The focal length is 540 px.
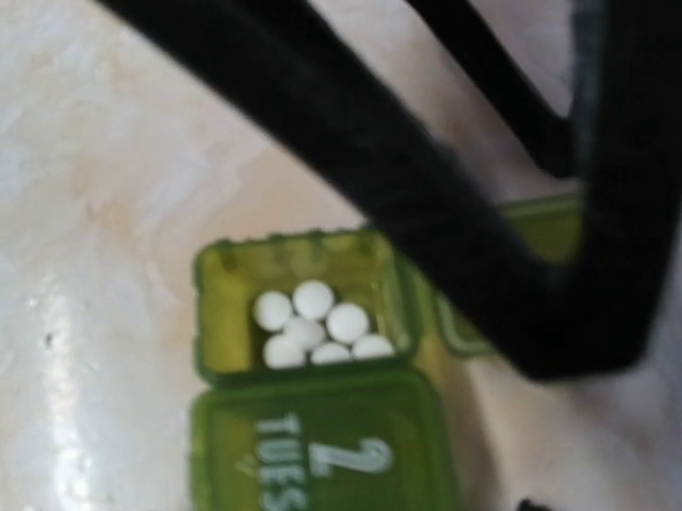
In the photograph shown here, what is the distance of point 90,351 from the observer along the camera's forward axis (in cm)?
11.4

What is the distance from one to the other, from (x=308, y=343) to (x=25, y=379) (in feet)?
0.214

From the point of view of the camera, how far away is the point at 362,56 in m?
0.155

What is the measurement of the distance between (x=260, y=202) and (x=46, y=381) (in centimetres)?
6.5

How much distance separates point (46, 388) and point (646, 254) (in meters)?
0.117

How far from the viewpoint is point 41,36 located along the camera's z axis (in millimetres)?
165

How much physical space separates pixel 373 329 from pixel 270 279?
0.081 feet

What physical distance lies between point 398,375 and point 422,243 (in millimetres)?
39

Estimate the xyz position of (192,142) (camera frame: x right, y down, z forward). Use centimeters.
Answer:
(-3.8, -3.0, 14.1)

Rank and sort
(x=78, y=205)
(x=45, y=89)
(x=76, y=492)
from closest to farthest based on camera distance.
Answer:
1. (x=76, y=492)
2. (x=78, y=205)
3. (x=45, y=89)

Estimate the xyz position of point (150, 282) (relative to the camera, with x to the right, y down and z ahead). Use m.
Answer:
(-0.043, 0.006, 0.122)

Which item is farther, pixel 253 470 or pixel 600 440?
pixel 600 440

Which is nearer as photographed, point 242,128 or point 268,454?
point 268,454

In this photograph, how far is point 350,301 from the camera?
0.389ft

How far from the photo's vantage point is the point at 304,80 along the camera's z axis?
0.154 ft

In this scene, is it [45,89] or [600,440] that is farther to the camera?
[45,89]

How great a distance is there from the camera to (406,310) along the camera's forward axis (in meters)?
0.094

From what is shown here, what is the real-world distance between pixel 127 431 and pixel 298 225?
6.0 centimetres

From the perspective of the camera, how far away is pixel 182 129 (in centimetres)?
14.3

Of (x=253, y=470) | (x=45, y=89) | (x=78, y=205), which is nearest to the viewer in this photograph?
(x=253, y=470)

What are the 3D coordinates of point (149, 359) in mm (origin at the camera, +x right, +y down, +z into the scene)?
(-40, 22, 113)

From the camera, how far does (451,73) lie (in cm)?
15.1

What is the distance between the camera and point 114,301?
12.0 cm
